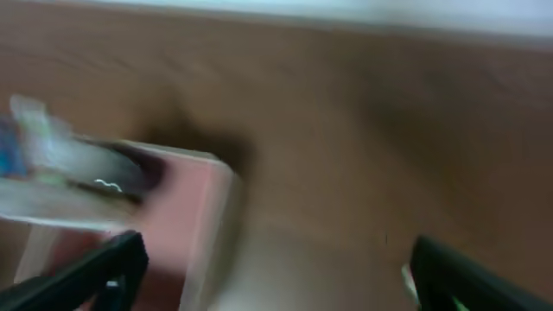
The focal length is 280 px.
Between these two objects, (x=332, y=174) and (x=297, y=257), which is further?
(x=332, y=174)

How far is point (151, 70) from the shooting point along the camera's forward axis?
47.7 cm

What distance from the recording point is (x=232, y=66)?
0.46 metres

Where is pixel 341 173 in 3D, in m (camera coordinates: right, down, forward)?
(0.095, 0.027, 0.392)

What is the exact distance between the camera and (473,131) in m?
0.39

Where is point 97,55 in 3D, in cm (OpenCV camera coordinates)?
(-31.8, -17.7, 50.0)

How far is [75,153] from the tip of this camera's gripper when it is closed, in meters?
0.27

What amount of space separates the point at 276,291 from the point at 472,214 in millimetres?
271

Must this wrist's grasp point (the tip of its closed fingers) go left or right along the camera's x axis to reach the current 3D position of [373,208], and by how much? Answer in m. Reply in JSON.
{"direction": "right", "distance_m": 0.134}

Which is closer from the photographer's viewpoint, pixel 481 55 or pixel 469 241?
pixel 469 241

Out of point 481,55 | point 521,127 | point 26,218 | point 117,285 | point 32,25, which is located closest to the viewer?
point 117,285

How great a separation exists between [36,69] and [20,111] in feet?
0.27

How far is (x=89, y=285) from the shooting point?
0.07 metres

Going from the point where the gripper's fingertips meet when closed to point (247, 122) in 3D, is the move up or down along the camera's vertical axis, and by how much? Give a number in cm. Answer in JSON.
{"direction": "up", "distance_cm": 8.4}

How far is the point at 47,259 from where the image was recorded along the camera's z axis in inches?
12.77

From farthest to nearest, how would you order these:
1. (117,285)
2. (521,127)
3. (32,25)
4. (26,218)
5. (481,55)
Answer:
(32,25)
(481,55)
(521,127)
(26,218)
(117,285)

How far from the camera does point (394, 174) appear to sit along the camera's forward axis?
38.3 cm

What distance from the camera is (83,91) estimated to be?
0.48 meters

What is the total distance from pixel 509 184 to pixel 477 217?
0.205 feet

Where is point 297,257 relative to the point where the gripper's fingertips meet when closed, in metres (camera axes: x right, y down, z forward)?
(0.032, 0.101, 0.275)

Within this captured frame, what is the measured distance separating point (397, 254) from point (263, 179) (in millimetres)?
200

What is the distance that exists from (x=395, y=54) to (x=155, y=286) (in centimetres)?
48.6

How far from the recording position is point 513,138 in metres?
0.38

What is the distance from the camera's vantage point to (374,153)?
395 millimetres

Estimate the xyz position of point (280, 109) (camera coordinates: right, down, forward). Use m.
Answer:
(0.010, -0.069, 0.430)

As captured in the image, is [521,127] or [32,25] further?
[32,25]

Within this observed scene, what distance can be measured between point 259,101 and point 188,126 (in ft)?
0.39
